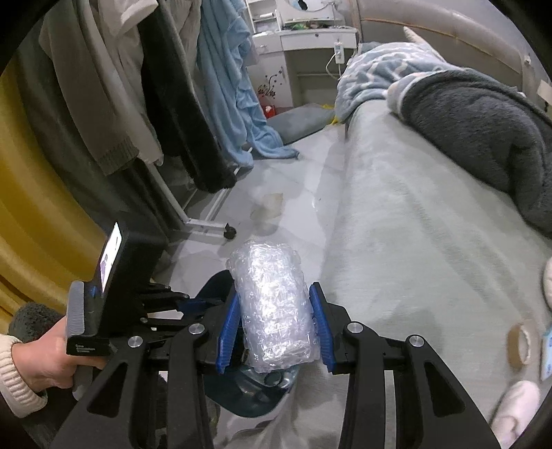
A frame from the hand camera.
(1) Looking at this photo, is point [448, 258] or point [248, 142] farther from where the picture was taken? Format: JSON
Solution: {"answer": "point [248, 142]"}
(2) Estimate the camera's range to point [309, 75]. [millimeters] Roughly is fine. Format: JSON
Solution: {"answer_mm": 1278}
(3) Find the grey bed and give the pixel. Format: JSON
Solution: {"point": [414, 224]}
